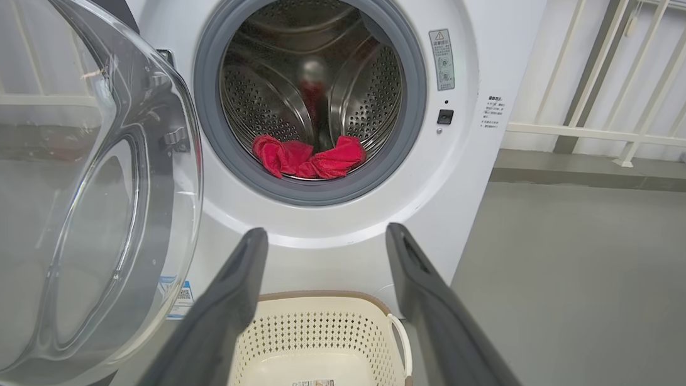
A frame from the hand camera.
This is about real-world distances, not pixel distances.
Pixel (427, 93) and pixel (348, 359) sit about 48.1 centimetres from each other.
From the lens, pixel (508, 211) is about 106.2 centimetres away.
Judging by eye, pixel (607, 180) is 116.8 centimetres from the camera.
In this photo, of pixel (432, 180) and pixel (348, 359), the one closer to the camera is pixel (432, 180).
The Euclidean distance from pixel (401, 29) to pixel (508, 211) measures 89.3 centimetres.
Judging by eye, pixel (427, 93) is 41.9 centimetres from the camera.
